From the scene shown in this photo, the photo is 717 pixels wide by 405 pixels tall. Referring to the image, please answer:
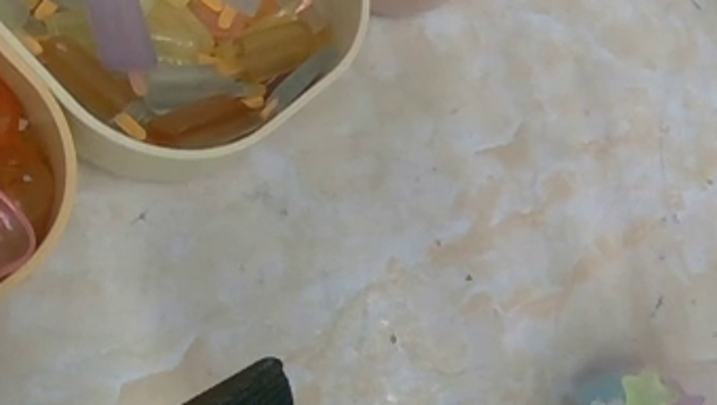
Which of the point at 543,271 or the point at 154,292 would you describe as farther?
the point at 543,271

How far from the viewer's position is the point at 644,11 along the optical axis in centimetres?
39.6

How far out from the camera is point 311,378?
31.0cm

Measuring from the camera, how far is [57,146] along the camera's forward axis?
257 mm

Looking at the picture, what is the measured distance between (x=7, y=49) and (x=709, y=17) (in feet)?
0.978

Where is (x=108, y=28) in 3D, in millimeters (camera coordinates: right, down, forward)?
(-68, -48, 281)

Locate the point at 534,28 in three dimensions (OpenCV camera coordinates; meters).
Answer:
(0.072, -0.071, 0.372)

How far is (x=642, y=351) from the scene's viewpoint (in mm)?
361

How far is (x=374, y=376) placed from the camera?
12.54 inches

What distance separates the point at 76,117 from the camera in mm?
257

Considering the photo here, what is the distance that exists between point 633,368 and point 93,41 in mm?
229

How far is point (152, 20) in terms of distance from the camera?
289 mm

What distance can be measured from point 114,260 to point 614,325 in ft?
0.618

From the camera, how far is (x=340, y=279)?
0.321 metres

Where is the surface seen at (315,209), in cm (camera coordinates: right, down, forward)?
(-1.3, 0.3, 32.3)

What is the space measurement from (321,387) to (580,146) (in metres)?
0.146

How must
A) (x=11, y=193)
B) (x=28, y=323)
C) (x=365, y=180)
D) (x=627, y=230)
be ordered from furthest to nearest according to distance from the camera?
(x=627, y=230), (x=365, y=180), (x=28, y=323), (x=11, y=193)

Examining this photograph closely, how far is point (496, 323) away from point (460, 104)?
85 mm

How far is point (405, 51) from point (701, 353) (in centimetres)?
17.8

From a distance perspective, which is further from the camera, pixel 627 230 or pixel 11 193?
pixel 627 230

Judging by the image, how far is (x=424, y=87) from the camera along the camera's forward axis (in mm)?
348

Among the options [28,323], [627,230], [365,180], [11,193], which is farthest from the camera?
[627,230]

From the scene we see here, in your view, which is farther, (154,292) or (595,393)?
(595,393)
